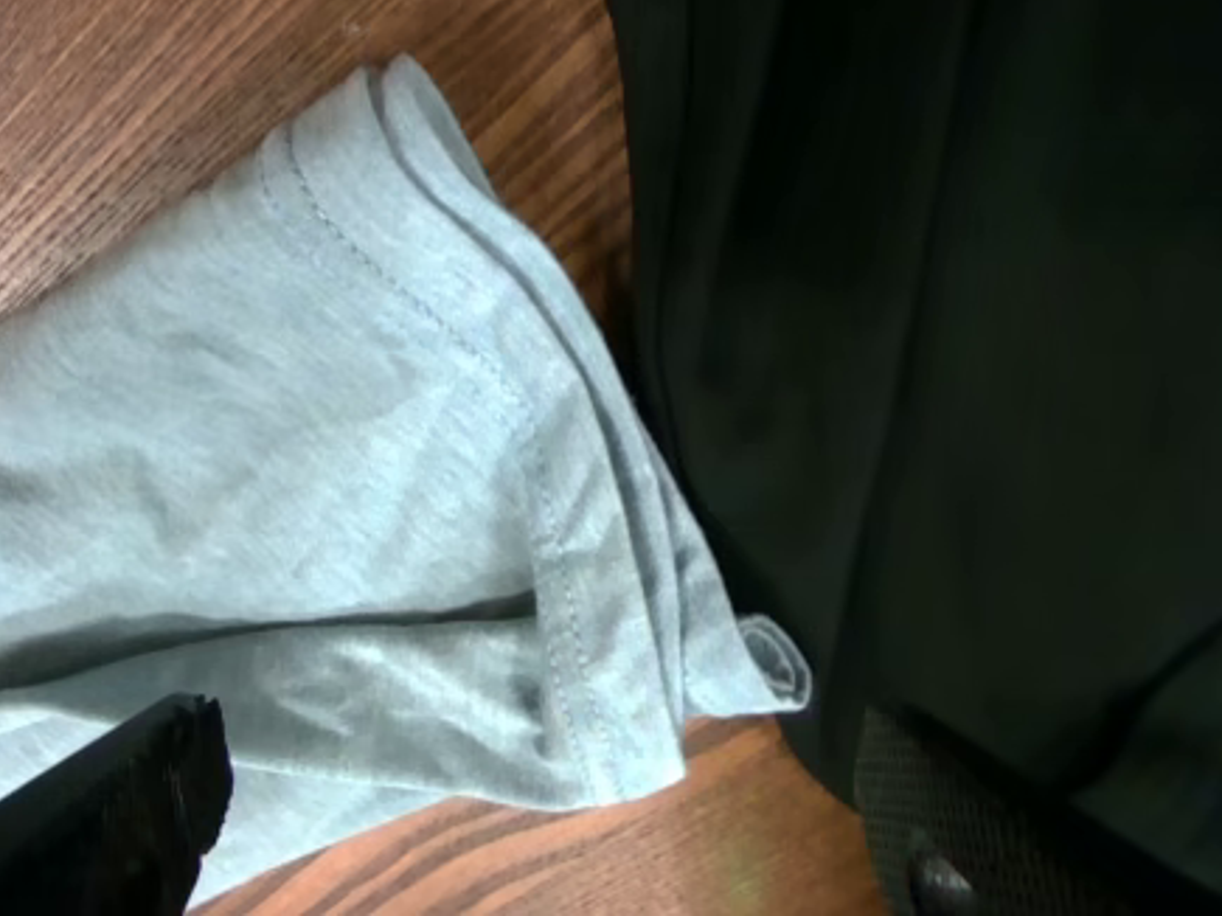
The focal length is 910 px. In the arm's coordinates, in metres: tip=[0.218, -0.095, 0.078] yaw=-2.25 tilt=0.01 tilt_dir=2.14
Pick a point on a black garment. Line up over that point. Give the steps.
Black garment: at (1040, 139)
Going straight down, the gripper lands at: (546, 418)
Gap right in the image ≈ 0.083 m
Gap up in the image ≈ 0.047 m
Image right, in the arm's axes = (cos(yaw), sin(yaw)) = (cos(-2.25), sin(-2.25)) = (-0.628, -0.778)
Image up, in the arm's axes = (-sin(yaw), cos(yaw)) = (0.778, -0.628)
Move = gap right × image right + gap up × image up = 0.083 × (-0.628, -0.778) + 0.047 × (0.778, -0.628) = (-0.016, -0.094) m
Goal = tip + move = (0.218, -0.095) + (-0.016, -0.094) = (0.202, -0.189) m
Length of the move = √((-0.016)² + (-0.094)²) = 0.095 m
Lined up already (within 0.02 m)? 0.095 ≥ 0.02, so no
